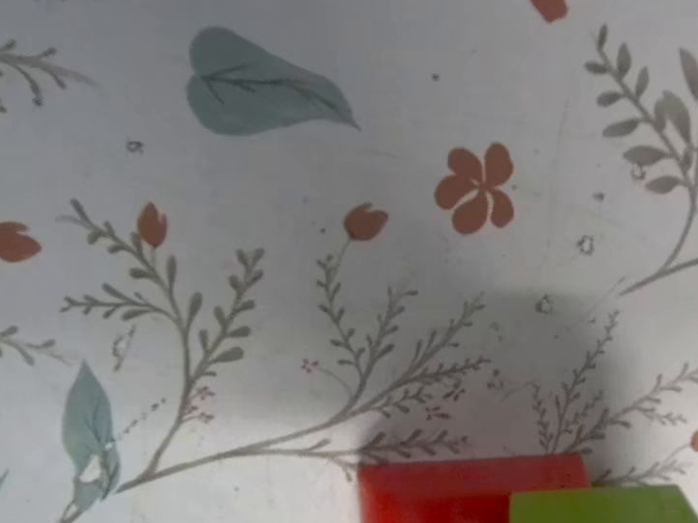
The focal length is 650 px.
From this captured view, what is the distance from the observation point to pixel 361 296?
0.138m

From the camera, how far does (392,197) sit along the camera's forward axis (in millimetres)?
135

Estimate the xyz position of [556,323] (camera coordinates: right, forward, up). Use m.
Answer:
(0.043, 0.128, -0.012)

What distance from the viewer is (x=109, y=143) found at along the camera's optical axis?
0.148m

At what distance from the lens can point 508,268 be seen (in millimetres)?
130

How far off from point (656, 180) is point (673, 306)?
0.96 inches

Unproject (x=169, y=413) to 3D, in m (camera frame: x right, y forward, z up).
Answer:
(-0.035, 0.148, -0.031)

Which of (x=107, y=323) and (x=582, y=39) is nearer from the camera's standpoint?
(x=582, y=39)

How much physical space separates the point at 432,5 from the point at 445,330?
0.195 ft

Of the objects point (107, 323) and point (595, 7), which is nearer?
point (595, 7)

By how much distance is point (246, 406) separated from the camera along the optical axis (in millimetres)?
144

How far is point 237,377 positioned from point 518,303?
2.36 inches

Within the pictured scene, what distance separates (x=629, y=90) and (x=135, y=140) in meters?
0.098

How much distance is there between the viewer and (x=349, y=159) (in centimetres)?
13.7

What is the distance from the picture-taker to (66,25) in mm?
149

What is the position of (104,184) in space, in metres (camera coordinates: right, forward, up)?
(-0.045, 0.148, 0.013)

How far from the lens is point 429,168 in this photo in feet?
0.438

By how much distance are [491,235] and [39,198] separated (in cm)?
9.0

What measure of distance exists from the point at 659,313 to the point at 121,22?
0.387 ft

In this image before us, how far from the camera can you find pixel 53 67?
15.0cm

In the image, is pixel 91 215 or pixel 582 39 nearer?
pixel 582 39
